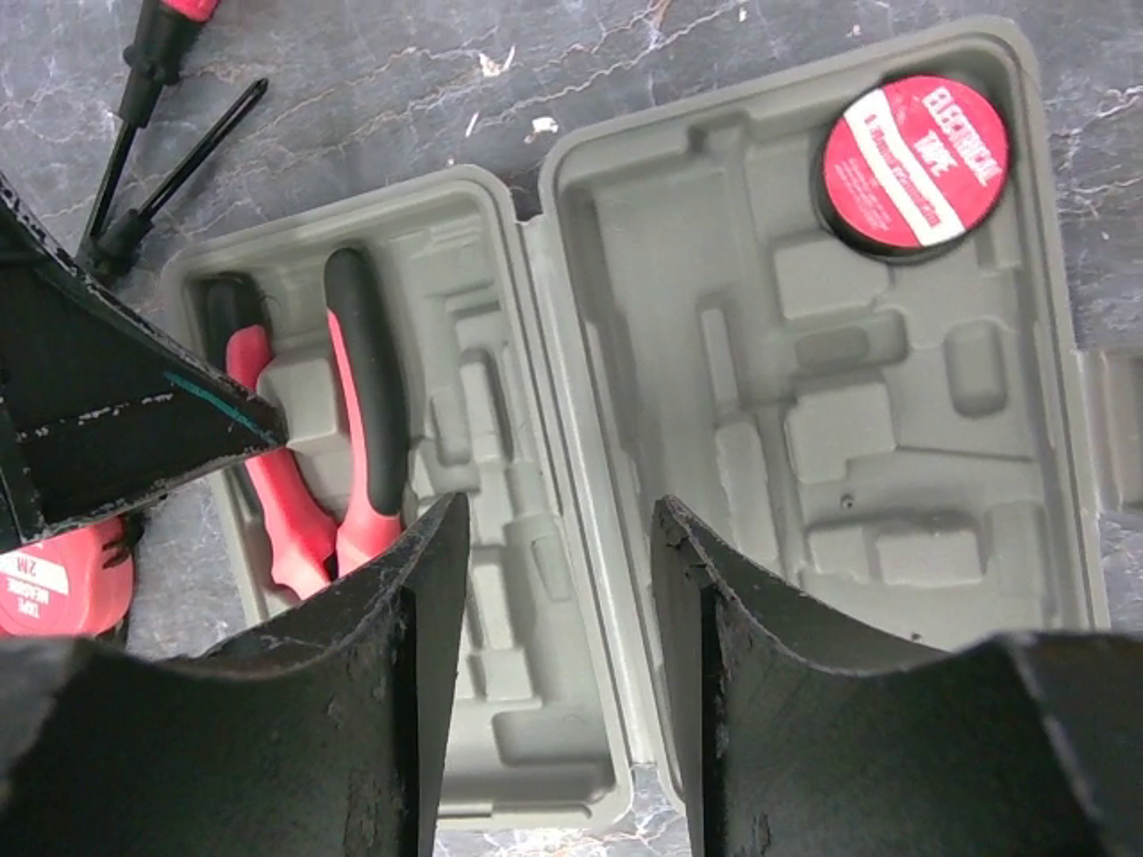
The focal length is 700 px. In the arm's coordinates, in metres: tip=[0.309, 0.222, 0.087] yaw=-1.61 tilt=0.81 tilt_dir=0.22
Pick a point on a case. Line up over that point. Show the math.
Case: at (870, 420)
Spot straight below the gripper: (608, 471)
Gap right in the picture ≈ 0.072 m
Gap up in the picture ≈ 0.015 m
Picture right, in the arm's axes = (cos(yaw), sin(yaw)) = (cos(-1.61), sin(-1.61)) = (-0.039, -0.999)
Picture up, in the arm's axes = (-sin(yaw), cos(yaw)) = (0.999, -0.039)
Move = gap right × picture right + gap up × picture up = 0.072 × (-0.039, -0.999) + 0.015 × (0.999, -0.039) = (0.012, -0.073) m
New position = tip + move = (0.309, 0.222) + (0.012, -0.073) = (0.321, 0.149) m
Distance to move = √(0.012² + (-0.073)²) = 0.074 m
Lined up before the move (within 0.02 m)? 0.074 ≥ 0.02, so no
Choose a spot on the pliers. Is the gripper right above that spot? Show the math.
Pliers: at (315, 552)
Spot straight below the gripper: (608, 471)
Gap right in the picture ≈ -0.099 m
Gap up in the picture ≈ -0.031 m
Picture right, in the arm's axes = (cos(yaw), sin(yaw)) = (cos(-1.61), sin(-1.61)) = (-0.039, -0.999)
Picture up, in the arm's axes = (-sin(yaw), cos(yaw)) = (0.999, -0.039)
Move = gap right × picture right + gap up × picture up = -0.099 × (-0.039, -0.999) + (-0.031) × (0.999, -0.039) = (-0.027, 0.100) m
New position = tip + move = (0.309, 0.222) + (-0.027, 0.100) = (0.282, 0.322) m
Distance to move = √((-0.027)² + 0.100²) = 0.104 m
Lined up (within 0.02 m)? 0.104 ≥ 0.02, so no
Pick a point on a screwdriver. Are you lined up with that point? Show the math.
Screwdriver: at (152, 49)
Spot straight below the gripper: (608, 471)
Gap right in the picture ≈ -0.150 m
Gap up in the picture ≈ 0.133 m
Picture right, in the arm's axes = (cos(yaw), sin(yaw)) = (cos(-1.61), sin(-1.61)) = (-0.039, -0.999)
Picture up, in the arm's axes = (-sin(yaw), cos(yaw)) = (0.999, -0.039)
Move = gap right × picture right + gap up × picture up = -0.150 × (-0.039, -0.999) + 0.133 × (0.999, -0.039) = (0.139, 0.145) m
New position = tip + move = (0.309, 0.222) + (0.139, 0.145) = (0.448, 0.367) m
Distance to move = √(0.139² + 0.145²) = 0.201 m
Lined up (within 0.02 m)? 0.201 ≥ 0.02, so no
